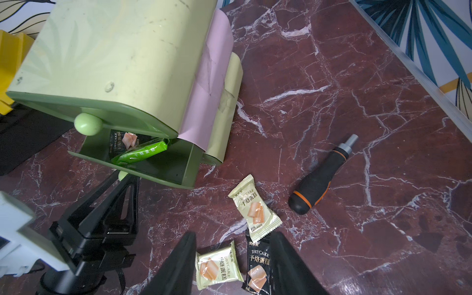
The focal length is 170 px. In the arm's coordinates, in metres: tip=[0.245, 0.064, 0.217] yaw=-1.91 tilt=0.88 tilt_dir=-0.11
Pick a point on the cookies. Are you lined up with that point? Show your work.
Cookies: pixel (255, 209)
Where the gripper would land, going straight down: (263, 225)
Error right in the picture ≈ -0.013 m
Error up in the picture ≈ 0.024 m
Picture right, in the arm's axes = (cos(yaw), sin(yaw)) = (cos(-1.91), sin(-1.91)) = (-0.333, -0.943)
Picture up, in the arm's axes = (-sin(yaw), cos(yaw)) = (0.943, -0.333)
Move = error right × picture right + error up × picture up = -0.013 × (-0.333, -0.943) + 0.024 × (0.943, -0.333) = (0.027, 0.004) m
Goal = tip + move = (0.245, 0.064) + (0.027, 0.004) = (0.272, 0.068) m
Distance to move = √(0.027² + 0.004²) = 0.027 m
Lined up (within 0.02 m)? 0.027 ≥ 0.02, so no
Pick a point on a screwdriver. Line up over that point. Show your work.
Screwdriver: pixel (314, 184)
Where the gripper would land, going straight down: (263, 225)
Error right in the picture ≈ 0.080 m
Error up in the picture ≈ 0.055 m
Picture right, in the arm's axes = (cos(yaw), sin(yaw)) = (cos(-1.91), sin(-1.91)) = (-0.333, -0.943)
Picture up, in the arm's axes = (-sin(yaw), cos(yaw)) = (0.943, -0.333)
Move = error right × picture right + error up × picture up = 0.080 × (-0.333, -0.943) + 0.055 × (0.943, -0.333) = (0.025, -0.094) m
Goal = tip + move = (0.245, 0.064) + (0.025, -0.094) = (0.270, -0.030) m
Distance to move = √(0.025² + (-0.094)²) = 0.097 m
Lined up before the move (within 0.02 m)? 0.097 ≥ 0.02, so no
